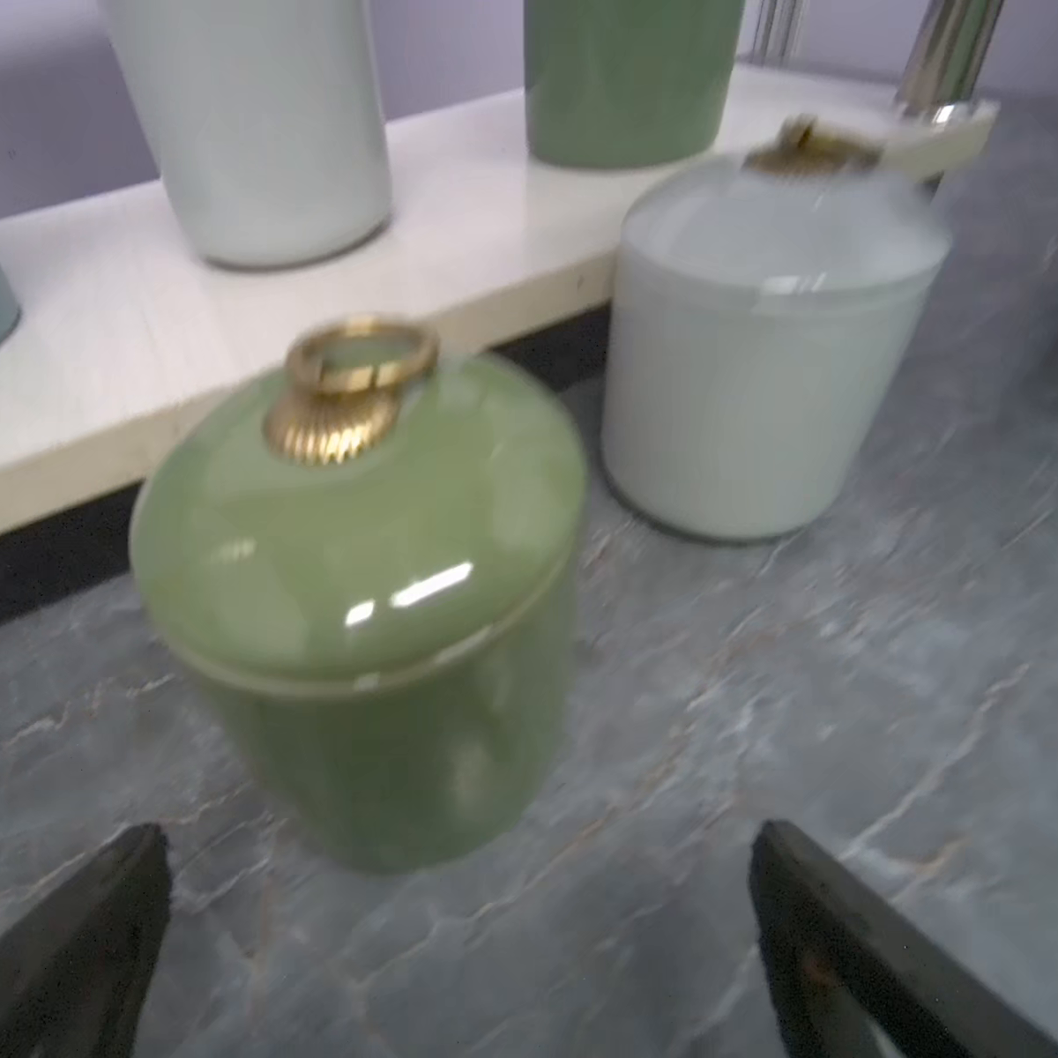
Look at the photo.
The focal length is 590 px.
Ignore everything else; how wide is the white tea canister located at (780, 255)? Maybe 2.8 in.
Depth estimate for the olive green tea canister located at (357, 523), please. Its depth is about 3.3 in.
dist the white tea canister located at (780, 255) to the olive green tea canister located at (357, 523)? 4.3 in
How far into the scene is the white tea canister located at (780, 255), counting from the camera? The depth is 5.1 in.
